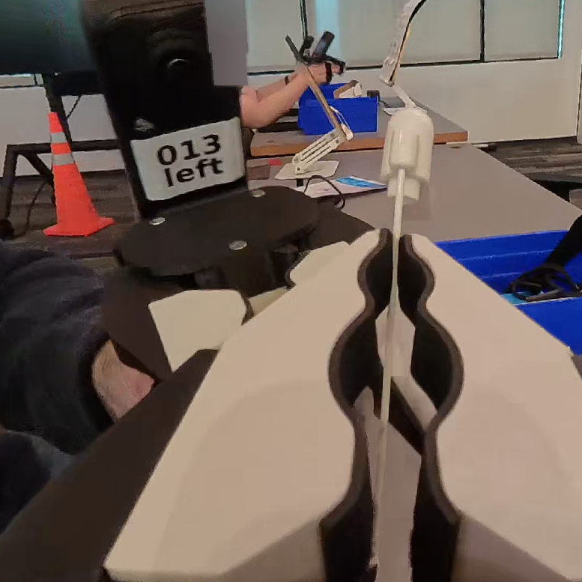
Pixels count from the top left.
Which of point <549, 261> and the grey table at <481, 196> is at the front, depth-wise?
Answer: point <549, 261>
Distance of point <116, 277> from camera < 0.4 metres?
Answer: yes
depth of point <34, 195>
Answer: 4919 millimetres
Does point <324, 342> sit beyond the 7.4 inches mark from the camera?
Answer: no
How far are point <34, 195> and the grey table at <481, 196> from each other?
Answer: 4273 millimetres
